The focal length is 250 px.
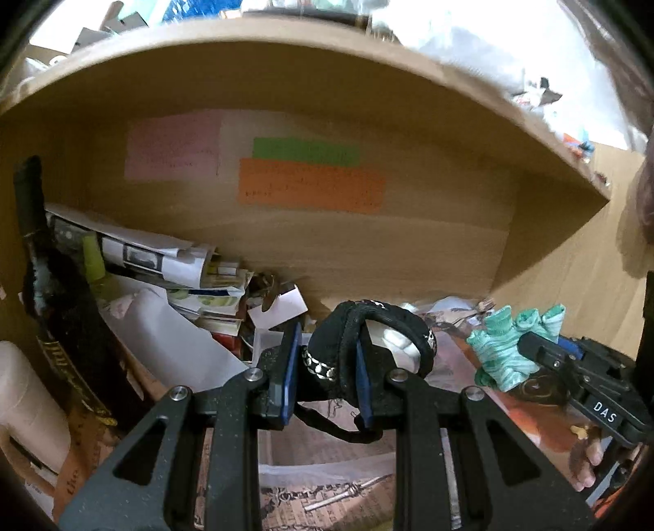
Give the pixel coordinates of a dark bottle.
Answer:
(53, 294)

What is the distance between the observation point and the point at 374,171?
0.34 metres

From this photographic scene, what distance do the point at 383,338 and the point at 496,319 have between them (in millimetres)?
108

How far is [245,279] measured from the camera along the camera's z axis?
0.31 m

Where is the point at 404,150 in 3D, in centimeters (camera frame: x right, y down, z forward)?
(11.4, -16.6, 33.0)

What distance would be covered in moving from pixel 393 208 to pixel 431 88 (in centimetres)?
25.6

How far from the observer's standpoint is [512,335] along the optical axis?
0.475ft

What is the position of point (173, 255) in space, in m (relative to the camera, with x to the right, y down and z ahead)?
(-0.140, -0.007, 0.198)

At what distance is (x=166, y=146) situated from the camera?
0.26 m

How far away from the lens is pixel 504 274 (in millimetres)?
450

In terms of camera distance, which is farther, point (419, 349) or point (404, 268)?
point (404, 268)

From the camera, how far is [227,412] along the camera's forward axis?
0.197ft

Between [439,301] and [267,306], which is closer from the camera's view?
[267,306]

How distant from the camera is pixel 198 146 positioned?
0.27 metres

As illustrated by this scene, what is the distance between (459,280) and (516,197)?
0.734 ft

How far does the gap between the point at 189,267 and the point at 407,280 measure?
13.86 inches

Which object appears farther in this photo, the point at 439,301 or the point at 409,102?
the point at 439,301

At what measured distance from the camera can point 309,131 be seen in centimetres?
29.6
